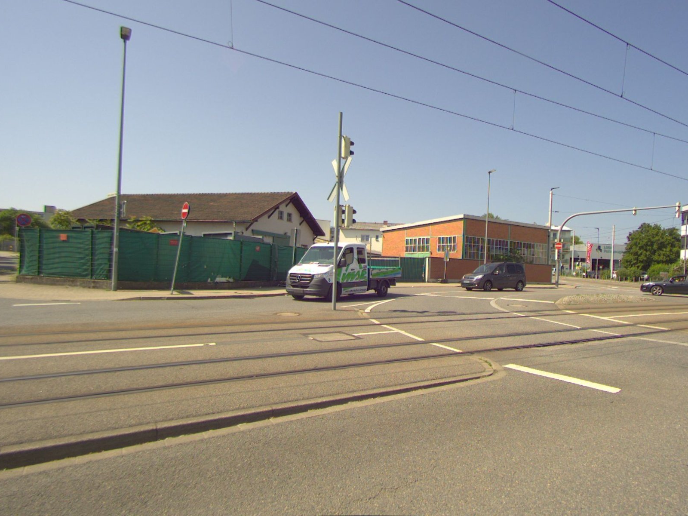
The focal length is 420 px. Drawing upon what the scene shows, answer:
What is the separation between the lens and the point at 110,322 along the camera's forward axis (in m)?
8.81

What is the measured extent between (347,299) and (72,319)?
8.33m

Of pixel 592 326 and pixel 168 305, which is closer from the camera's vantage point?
pixel 592 326

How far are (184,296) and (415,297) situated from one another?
28.7 ft

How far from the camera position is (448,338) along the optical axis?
7999 millimetres

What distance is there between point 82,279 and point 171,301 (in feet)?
19.0

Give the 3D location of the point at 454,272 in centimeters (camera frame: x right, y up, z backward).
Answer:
(913, -116, -3452)

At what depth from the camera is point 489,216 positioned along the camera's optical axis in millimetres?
38758

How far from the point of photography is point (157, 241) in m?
17.5

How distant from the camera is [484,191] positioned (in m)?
35.4

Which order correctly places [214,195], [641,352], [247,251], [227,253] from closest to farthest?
[641,352] → [227,253] → [247,251] → [214,195]

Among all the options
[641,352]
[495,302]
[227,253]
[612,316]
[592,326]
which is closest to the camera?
[641,352]

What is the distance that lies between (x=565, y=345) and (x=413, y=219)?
118 feet

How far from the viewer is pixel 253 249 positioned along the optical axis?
2079cm

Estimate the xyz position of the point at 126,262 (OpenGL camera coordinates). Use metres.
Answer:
(-8.45, -0.16, -16.96)

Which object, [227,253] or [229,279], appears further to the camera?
[229,279]

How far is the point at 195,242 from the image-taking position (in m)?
18.2

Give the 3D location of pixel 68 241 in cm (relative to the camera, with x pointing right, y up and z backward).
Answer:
(-1078, 62, -1716)

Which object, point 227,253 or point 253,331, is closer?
point 253,331

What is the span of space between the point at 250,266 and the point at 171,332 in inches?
511

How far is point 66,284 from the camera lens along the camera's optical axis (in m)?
16.9

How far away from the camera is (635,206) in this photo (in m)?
33.2

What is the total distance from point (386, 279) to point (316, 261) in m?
4.38
